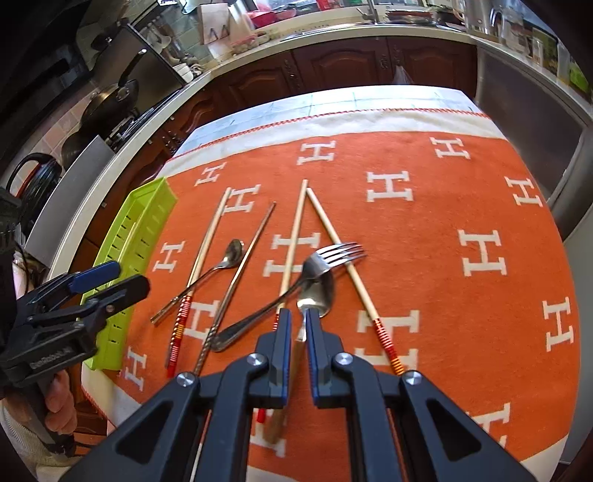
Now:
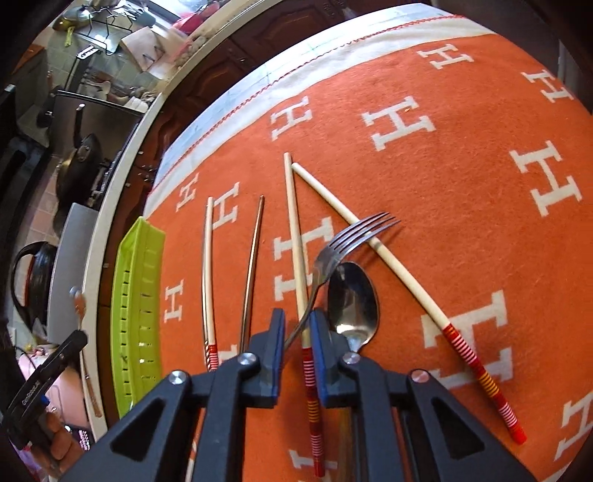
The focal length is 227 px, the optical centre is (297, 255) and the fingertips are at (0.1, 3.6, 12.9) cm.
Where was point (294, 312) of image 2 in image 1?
[276, 288]
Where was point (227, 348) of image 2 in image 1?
[209, 302]
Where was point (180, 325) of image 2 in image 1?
[169, 276]
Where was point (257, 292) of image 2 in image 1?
[249, 267]
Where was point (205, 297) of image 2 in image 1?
[198, 259]
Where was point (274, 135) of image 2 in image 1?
[299, 161]
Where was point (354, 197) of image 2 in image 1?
[340, 225]
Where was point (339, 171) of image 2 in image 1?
[337, 206]
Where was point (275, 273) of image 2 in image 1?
[268, 257]
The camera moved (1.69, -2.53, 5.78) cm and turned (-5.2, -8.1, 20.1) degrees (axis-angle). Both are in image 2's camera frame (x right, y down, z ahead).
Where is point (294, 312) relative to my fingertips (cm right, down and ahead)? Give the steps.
In image 1: (276, 288)
Lens distortion: small
Corrected for the turn = (276, 288) rotated by (5.2, 8.1, -20.1) degrees = (317, 267)
Disparity in y = 267 - 312 = -45 px
Pixels from centre = 267 - 255 = 12 px
Depth = (focal length * move down - pixels from centre * move ahead) / disparity = (227 * (-2.53) - 12 * 5.78) / (-45) = (-574.31 - 69.36) / (-45) = -643.67 / (-45) = 14.3 cm
Right of the camera = (x - centre x) * depth / focal length = (294 - 297) * 14.3 / 227 = -0.2 cm
Down from the camera = (y - centre y) * depth / focal length = (312 - 255) * 14.3 / 227 = 3.6 cm
From the fingertips = (right, down, depth) - fingertips = (-0.2, 3.6, 14.3) - (0.1, 3.6, 12.9) = (-0.3, 0.0, 1.4) cm
Between the fingers? maybe
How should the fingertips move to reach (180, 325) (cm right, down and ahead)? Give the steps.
In image 1: (169, 276)
Lens distortion: large, but it has little effect on this depth
Corrected for the turn = (169, 276) rotated by (5.2, 8.1, -20.1) degrees = (219, 289)
Disparity in x = 219 - 180 = 39 px
Pixels from centre = 219 - 297 = -78 px
Depth = (focal length * move right - pixels from centre * move ahead) / disparity = (227 * 1.69 - (-78) * 5.78) / 39 = (383.63 - (-450.84)) / 39 = 834.47 / 39 = 21.4 cm
Right of the camera ~ -12.6 cm
Down from the camera ~ 7.5 cm
From the fingertips = (right, down, depth) - fingertips = (-12.6, 7.5, 21.4) - (0.1, 3.6, 12.9) = (-12.7, 3.9, 8.5) cm
Between the fingers? no
